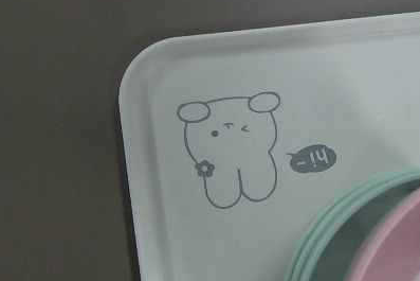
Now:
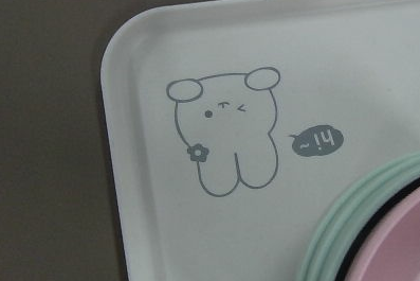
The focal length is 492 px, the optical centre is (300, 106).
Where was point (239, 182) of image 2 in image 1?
[241, 196]
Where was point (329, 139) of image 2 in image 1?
[323, 157]
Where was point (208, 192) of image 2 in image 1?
[214, 204]
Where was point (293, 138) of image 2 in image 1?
[291, 156]
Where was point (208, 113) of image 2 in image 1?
[215, 133]
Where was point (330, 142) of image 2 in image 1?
[324, 160]
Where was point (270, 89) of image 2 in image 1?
[271, 112]
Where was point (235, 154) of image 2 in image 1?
[238, 170]
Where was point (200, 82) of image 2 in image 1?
[208, 104]
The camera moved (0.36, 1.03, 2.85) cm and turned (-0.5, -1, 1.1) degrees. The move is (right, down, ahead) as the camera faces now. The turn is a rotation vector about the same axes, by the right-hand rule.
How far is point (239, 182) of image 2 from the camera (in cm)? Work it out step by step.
Match in image 1: (241, 196)
Lens distortion: small
With the camera's turn undone = (241, 196) rotated by (0.5, 1, -1.1) degrees = (251, 192)
Shift in x = 251 - 239 = 12 px
Pixels from centre = 251 - 300 = -49 px
Depth = (focal length * move right - pixels from centre * move ahead) / shift = (492 * 0.36 - (-49) * 2.85) / 12 = (177.12 - (-139.65)) / 12 = 316.77 / 12 = 26.4 cm
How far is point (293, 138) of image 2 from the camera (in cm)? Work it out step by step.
Match in image 1: (291, 156)
Lens distortion: small
With the camera's turn undone = (291, 156) rotated by (0.5, 1, -1.1) degrees = (301, 152)
Shift in y = 152 - 138 = 14 px
Pixels from centre = 152 - 106 = 46 px
Depth = (focal length * move down - pixels from centre * move ahead) / shift = (492 * 1.03 - 46 * 2.85) / 14 = (506.76 - 131.1) / 14 = 375.66 / 14 = 26.8 cm
